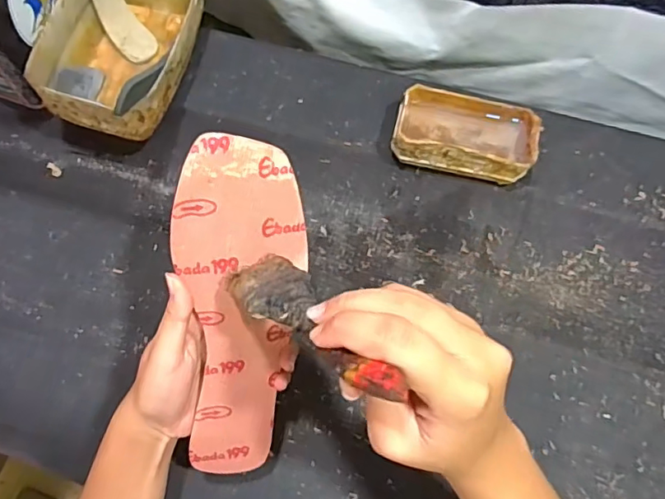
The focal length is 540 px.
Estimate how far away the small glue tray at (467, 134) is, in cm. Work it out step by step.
Edge pixels: (395, 120), (538, 153)
Physical size ≈ 14.0 cm
Apparent size = √((538 − 395)² + (153 − 120)²) = 147 px
Depth = focal length × physical size ÷ apparent size = 540 × 14.0 ÷ 147 = 51.4 cm
